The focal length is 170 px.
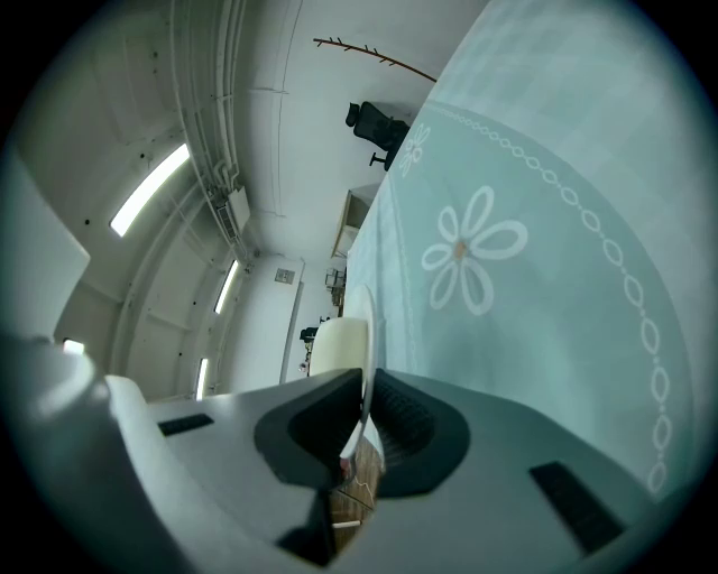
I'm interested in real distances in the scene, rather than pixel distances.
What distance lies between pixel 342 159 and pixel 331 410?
9.745ft

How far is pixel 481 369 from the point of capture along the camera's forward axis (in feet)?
0.41

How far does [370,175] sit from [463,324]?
2924mm

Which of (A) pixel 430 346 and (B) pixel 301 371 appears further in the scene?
(B) pixel 301 371

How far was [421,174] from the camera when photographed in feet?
0.98

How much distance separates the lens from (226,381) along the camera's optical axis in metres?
2.86

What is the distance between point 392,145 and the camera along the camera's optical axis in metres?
1.81

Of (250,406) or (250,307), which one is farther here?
(250,307)

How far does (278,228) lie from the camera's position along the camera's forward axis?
364.3 centimetres

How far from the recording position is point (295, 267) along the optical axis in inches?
175.44

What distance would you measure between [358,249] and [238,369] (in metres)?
4.17

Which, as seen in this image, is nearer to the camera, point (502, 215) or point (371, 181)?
point (502, 215)

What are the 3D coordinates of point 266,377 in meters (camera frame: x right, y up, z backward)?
(-2.187, -2.048, -3.225)

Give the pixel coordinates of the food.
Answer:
(338,345)

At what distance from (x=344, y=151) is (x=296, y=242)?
8.374 feet

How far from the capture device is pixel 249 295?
375.4 centimetres

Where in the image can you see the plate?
(367, 335)

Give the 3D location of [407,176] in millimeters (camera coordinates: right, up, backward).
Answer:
(103, 261, -359)

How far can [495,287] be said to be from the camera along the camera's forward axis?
13.0 centimetres
